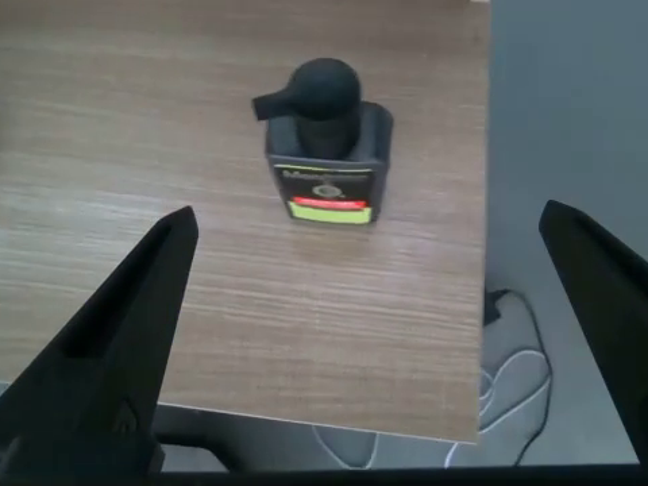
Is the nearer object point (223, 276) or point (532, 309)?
point (223, 276)

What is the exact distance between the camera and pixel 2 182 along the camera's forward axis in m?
0.325

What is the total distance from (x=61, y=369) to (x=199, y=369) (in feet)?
0.721

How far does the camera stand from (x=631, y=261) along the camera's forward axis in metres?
0.091

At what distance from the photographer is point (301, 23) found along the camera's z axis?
35.9cm

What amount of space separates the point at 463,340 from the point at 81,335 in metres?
0.248

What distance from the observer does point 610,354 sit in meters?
0.089

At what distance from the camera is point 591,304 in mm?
96

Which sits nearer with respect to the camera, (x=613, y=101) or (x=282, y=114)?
(x=282, y=114)

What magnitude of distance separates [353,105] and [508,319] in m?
0.919

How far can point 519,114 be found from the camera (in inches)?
44.37

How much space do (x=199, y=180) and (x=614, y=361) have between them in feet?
0.934

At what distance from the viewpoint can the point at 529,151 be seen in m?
1.103

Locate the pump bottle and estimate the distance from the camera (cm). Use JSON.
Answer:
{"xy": [326, 146], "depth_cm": 20.9}

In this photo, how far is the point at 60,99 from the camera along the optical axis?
1.136 ft

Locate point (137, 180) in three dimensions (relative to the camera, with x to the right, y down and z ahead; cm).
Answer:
(-13.6, -4.6, 32.2)

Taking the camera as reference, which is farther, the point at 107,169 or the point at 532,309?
the point at 532,309

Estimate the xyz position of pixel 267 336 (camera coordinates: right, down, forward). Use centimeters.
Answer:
(-3.6, 6.1, 28.6)
